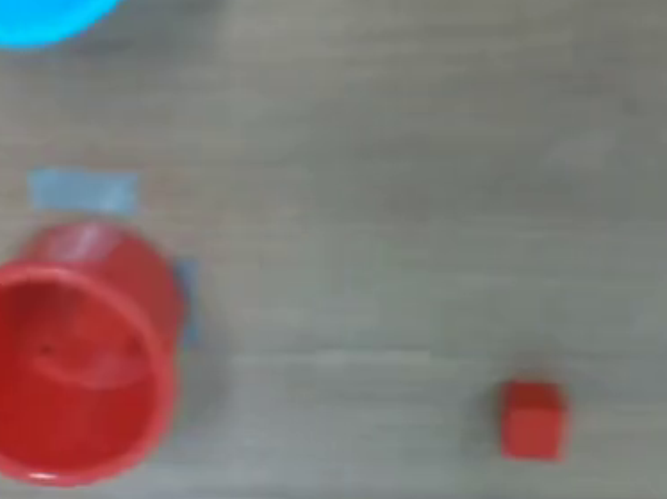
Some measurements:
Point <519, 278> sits 0.469m from the camera.
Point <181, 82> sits 0.440m from the camera.
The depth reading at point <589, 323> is 0.476m.
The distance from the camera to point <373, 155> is 0.449m.
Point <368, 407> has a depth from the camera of 0.495m.
